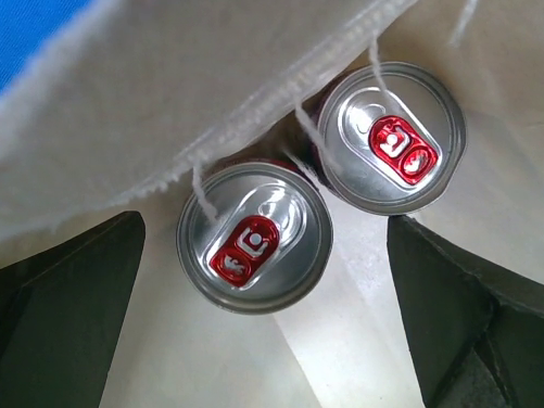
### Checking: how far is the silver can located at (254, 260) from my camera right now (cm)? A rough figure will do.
14cm

